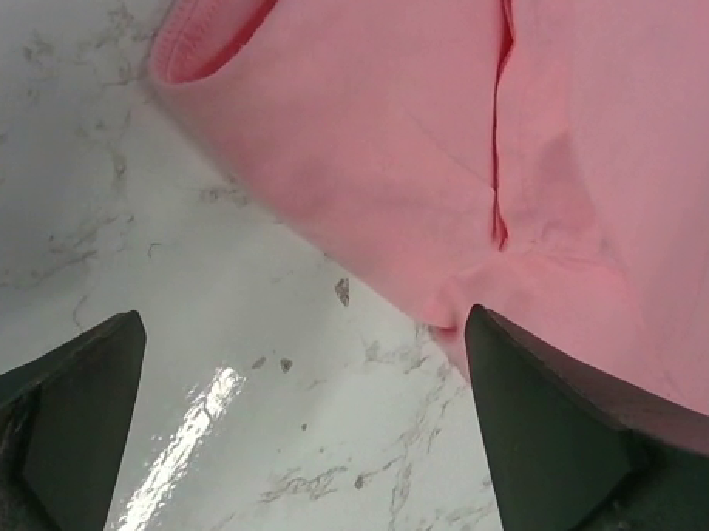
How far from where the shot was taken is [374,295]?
23.1 centimetres

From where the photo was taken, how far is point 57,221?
5.76 inches

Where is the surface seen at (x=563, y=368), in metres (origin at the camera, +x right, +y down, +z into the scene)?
(0.036, 0.018, 0.108)

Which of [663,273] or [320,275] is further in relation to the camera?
[663,273]

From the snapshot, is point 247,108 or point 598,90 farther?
point 598,90

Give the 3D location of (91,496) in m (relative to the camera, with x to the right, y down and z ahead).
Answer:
(-0.050, 0.044, 0.111)

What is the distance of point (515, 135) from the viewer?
0.272 meters

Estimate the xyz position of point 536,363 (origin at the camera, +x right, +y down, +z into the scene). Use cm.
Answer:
(3.2, 1.7, 10.9)

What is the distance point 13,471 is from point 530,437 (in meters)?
0.084

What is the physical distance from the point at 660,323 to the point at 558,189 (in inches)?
7.17

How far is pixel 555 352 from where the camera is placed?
0.118 metres

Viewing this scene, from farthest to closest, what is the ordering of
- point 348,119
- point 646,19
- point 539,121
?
point 646,19 → point 539,121 → point 348,119

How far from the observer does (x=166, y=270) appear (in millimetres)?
169

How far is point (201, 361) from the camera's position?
18.4 cm

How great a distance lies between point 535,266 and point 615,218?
3.33 inches

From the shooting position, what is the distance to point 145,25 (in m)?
0.152

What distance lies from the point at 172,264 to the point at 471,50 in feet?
0.487

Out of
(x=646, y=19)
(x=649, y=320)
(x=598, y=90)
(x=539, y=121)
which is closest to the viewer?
(x=539, y=121)

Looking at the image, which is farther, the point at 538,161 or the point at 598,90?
the point at 598,90

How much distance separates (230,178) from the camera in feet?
0.584

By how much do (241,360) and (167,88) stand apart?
89 mm

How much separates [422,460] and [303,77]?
0.573ft

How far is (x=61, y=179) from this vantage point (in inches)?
5.70
